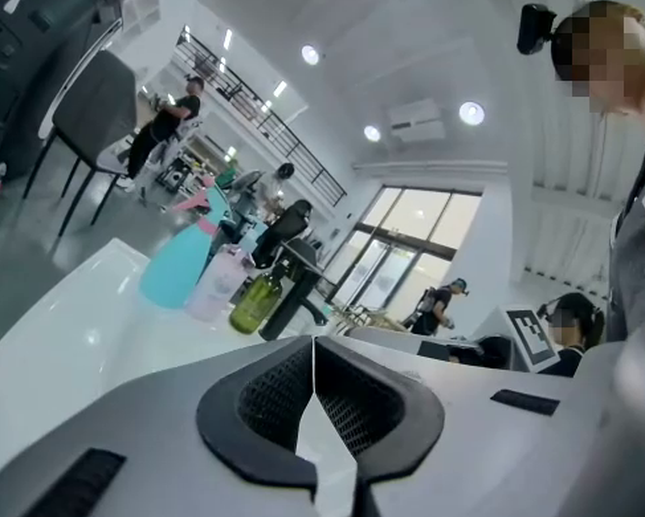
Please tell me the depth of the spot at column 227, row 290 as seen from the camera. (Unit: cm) 29.4
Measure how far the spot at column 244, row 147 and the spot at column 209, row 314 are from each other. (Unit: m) 5.346
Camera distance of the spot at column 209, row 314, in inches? 11.6
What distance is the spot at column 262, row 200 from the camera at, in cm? 206.6
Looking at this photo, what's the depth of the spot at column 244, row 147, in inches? 173.3
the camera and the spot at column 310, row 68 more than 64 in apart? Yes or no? yes
